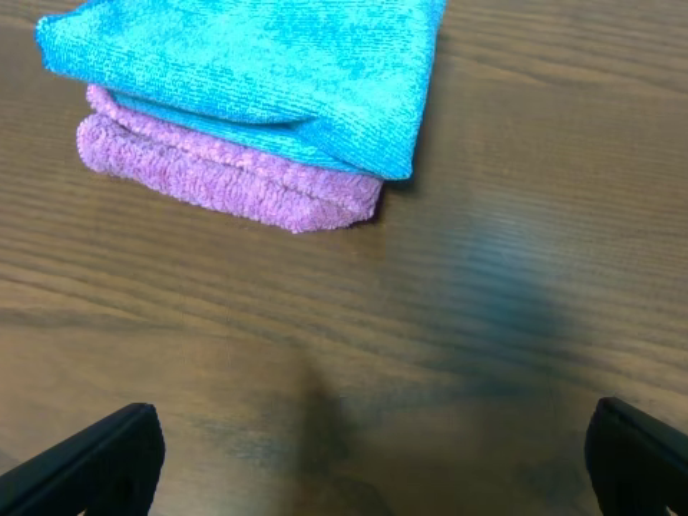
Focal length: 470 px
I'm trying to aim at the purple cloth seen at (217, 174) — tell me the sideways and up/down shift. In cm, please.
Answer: Left: 6.9 cm; up: 1.3 cm
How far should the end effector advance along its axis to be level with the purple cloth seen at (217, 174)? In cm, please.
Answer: 14.0 cm
